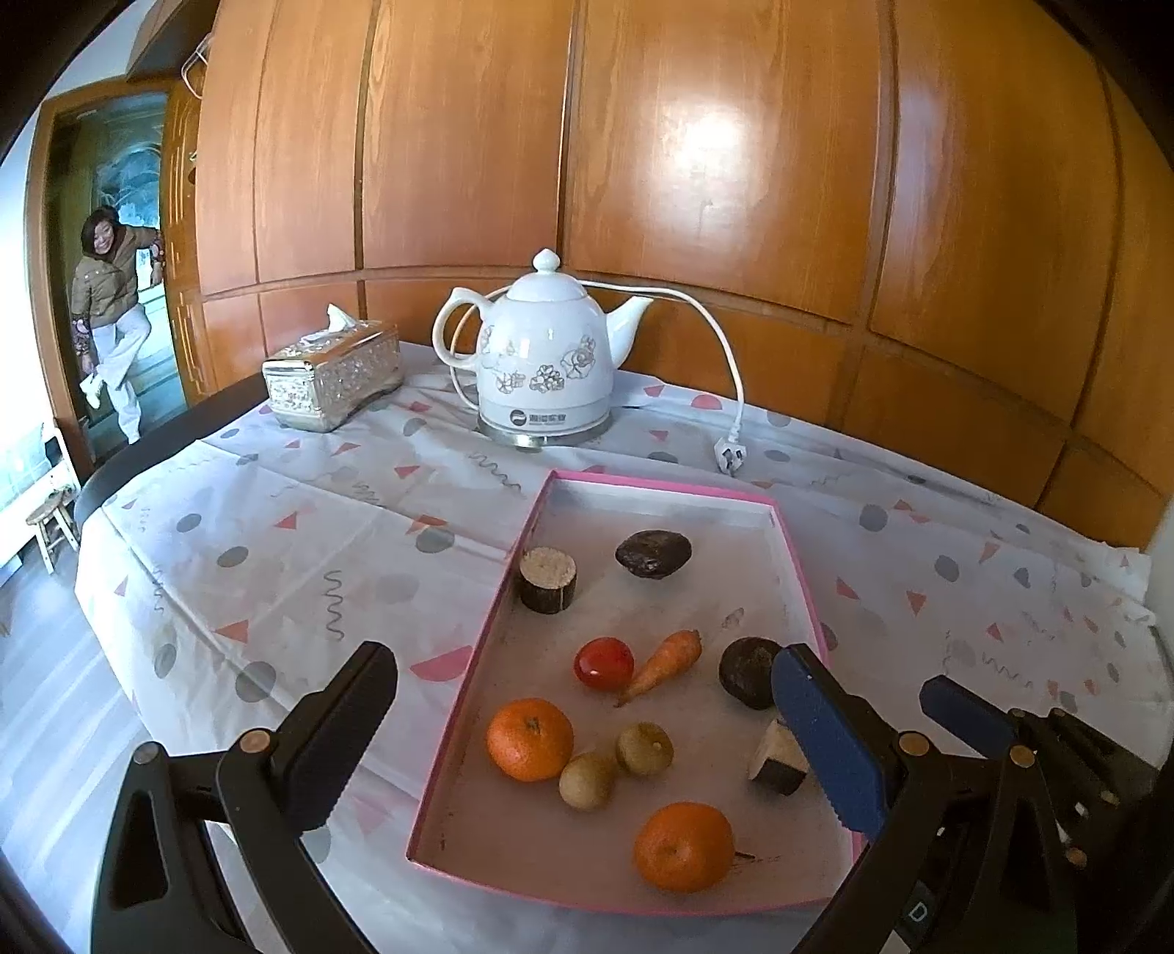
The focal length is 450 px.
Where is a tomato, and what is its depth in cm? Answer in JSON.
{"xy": [604, 663], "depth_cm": 21.5}
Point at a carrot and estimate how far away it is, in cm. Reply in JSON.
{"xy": [664, 663], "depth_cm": 22.4}
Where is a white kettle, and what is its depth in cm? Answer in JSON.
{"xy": [541, 352], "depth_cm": 39.7}
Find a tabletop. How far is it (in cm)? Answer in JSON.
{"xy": [293, 529], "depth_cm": 32.0}
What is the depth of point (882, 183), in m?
0.31
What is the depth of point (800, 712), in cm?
8.7
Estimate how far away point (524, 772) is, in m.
0.16
